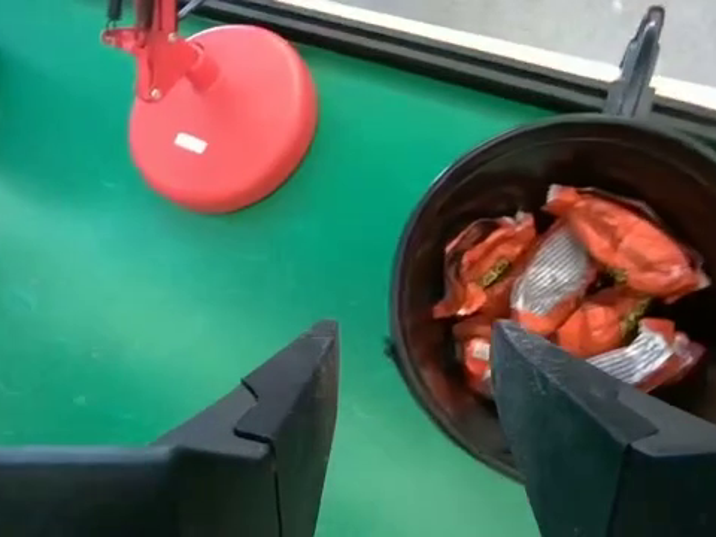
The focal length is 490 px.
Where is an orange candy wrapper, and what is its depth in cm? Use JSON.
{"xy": [646, 260], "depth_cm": 22.5}
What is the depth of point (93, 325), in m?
0.361
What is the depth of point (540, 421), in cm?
8.1
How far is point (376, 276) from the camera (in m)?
0.320
